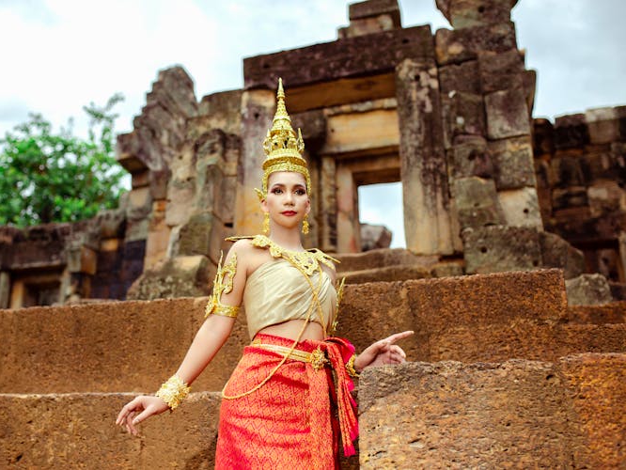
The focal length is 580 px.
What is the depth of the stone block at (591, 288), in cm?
471.5
